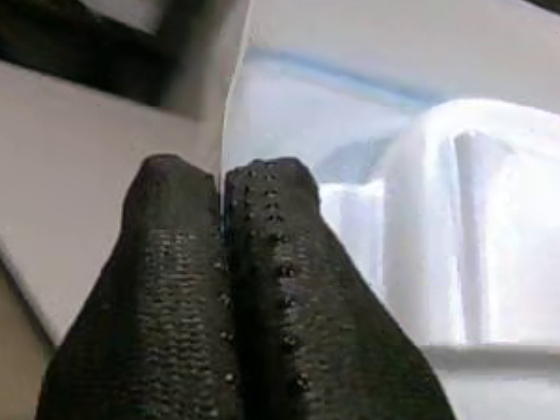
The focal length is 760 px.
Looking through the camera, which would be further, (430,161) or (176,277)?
(430,161)

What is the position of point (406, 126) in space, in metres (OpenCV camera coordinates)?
(0.023, -0.016, 0.144)

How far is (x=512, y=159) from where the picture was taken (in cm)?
14.3

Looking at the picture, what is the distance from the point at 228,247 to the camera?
0.261ft

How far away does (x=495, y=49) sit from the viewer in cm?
15.9

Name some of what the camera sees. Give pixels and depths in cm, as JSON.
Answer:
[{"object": "white moulded plastic tray", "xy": [534, 230], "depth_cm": 13.2}]

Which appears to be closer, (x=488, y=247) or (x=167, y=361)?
(x=167, y=361)

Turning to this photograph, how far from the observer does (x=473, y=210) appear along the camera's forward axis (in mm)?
129

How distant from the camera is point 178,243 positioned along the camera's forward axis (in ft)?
0.232

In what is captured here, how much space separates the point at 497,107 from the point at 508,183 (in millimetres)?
20

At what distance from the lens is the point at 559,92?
6.48 inches

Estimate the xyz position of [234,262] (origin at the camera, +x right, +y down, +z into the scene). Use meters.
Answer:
(-0.005, 0.005, 0.077)

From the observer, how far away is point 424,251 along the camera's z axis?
12.1 cm

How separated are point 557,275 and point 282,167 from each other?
0.060m

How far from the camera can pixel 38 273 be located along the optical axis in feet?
1.840

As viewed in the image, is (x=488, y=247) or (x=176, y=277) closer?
(x=176, y=277)

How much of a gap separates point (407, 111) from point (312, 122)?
0.075 ft
